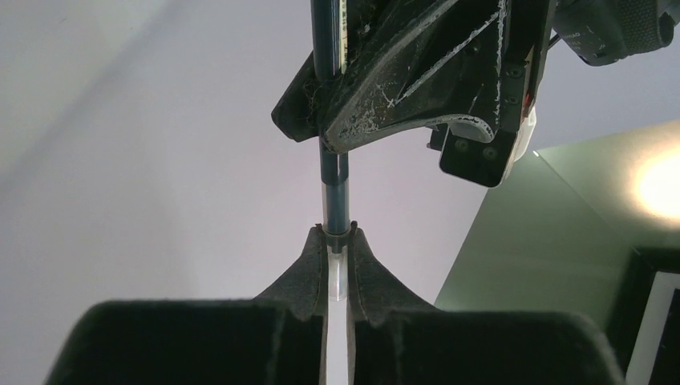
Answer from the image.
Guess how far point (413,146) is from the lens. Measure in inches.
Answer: 36.6 in
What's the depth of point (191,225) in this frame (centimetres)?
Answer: 73.1 cm
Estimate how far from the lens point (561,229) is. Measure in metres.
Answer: 1.181 m
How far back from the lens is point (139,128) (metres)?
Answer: 0.705 m
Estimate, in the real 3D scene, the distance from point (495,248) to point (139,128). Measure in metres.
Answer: 1.004 m
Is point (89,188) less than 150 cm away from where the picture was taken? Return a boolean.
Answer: true
